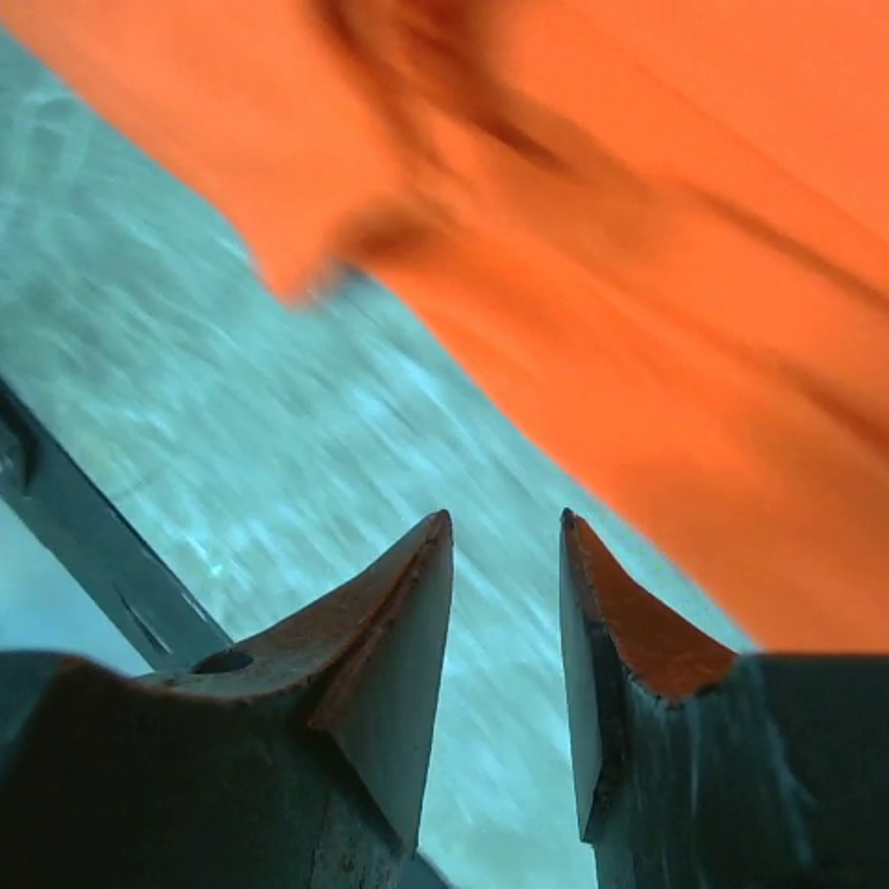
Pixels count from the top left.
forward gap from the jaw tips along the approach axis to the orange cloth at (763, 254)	5 cm
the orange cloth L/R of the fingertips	right
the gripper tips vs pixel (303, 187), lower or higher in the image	lower
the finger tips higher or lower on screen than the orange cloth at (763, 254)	lower
